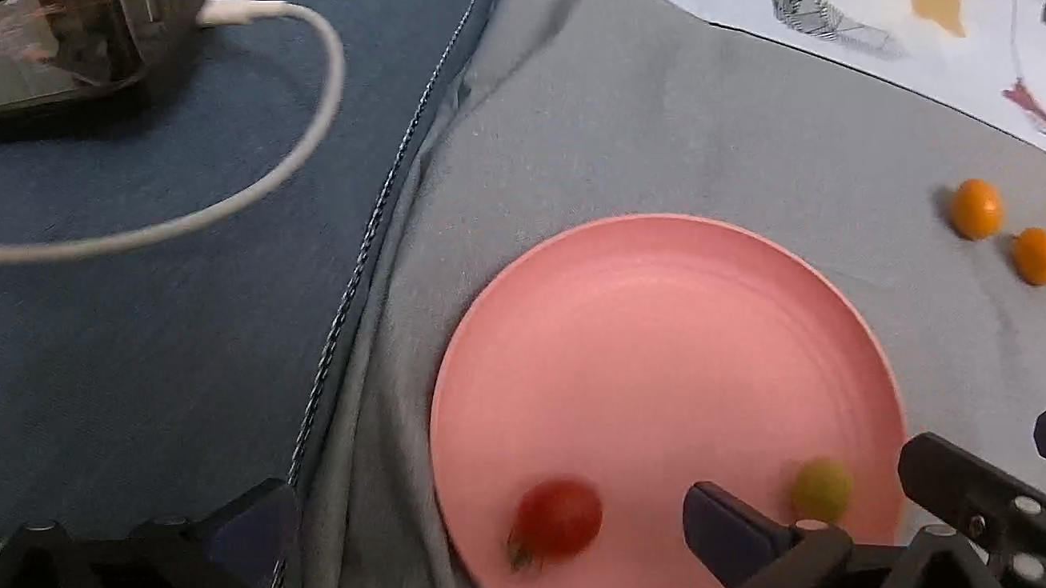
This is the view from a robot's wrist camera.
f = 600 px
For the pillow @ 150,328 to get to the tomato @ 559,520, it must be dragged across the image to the right.
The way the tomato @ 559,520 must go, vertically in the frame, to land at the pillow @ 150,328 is up.
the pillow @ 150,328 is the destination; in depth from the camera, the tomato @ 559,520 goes closer
